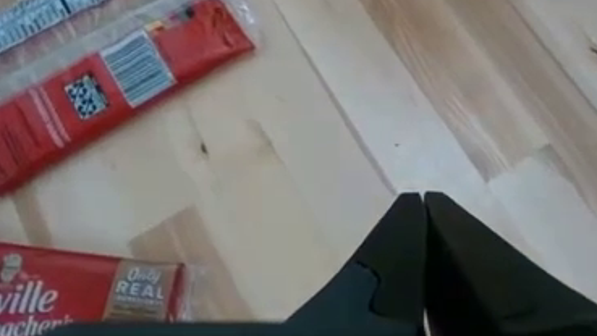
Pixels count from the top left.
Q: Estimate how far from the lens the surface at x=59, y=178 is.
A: From the lens, the surface at x=59, y=178 is about 29.7 centimeters away.
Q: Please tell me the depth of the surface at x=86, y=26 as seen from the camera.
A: Looking through the camera, the surface at x=86, y=26 is about 31.2 centimeters away.
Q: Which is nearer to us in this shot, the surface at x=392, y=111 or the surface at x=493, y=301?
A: Looking at the surface at x=392, y=111 and the surface at x=493, y=301, the camera sits closer to the surface at x=493, y=301.
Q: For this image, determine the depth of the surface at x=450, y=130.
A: The depth at the surface at x=450, y=130 is 27.7 centimeters.
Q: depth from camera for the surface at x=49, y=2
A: The depth at the surface at x=49, y=2 is 31.6 centimeters.
